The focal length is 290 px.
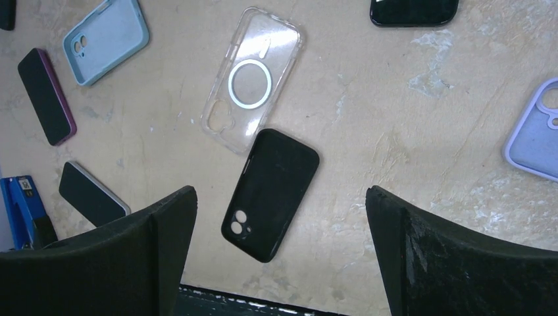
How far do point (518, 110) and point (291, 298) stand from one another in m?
0.301

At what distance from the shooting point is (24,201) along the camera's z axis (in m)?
0.494

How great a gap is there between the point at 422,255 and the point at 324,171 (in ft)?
0.714

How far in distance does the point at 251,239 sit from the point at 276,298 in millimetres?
80

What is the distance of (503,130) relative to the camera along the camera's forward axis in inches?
9.49

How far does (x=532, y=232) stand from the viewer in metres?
0.244

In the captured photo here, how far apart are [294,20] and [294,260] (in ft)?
0.872

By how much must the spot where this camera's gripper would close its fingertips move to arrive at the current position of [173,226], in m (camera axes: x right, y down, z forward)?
(-0.044, 0.011, -0.033)

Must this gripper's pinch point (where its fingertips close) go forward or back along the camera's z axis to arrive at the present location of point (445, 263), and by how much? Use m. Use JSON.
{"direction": "back", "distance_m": 0.073}

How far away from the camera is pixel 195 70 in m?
0.348

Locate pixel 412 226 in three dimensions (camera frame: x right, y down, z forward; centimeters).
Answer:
(4.4, 2.2, 9.6)

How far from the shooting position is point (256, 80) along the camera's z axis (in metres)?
0.319

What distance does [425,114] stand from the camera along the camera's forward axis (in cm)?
26.2

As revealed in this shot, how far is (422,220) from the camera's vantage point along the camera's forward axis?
0.095 metres

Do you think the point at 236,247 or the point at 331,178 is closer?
the point at 331,178

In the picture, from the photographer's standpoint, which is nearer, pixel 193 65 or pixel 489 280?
pixel 489 280

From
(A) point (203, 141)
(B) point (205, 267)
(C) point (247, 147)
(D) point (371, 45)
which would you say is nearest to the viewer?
(D) point (371, 45)

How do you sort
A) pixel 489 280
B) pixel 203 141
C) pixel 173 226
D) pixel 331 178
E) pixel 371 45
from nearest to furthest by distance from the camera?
pixel 489 280 → pixel 173 226 → pixel 371 45 → pixel 331 178 → pixel 203 141

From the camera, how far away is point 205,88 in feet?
1.137

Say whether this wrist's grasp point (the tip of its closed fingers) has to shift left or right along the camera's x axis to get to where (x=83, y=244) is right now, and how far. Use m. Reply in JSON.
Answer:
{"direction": "left", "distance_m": 0.051}

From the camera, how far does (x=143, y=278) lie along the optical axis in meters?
0.093

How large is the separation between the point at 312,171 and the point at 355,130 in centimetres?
6.2

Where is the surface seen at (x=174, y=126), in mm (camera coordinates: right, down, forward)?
(-145, -48, 374)

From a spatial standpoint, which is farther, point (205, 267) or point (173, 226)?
point (205, 267)

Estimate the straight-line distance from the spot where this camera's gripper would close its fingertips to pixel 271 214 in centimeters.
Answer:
19.0

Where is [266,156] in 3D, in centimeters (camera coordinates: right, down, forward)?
(-2.0, -0.7, 32.5)

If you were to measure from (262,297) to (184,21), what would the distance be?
355 mm
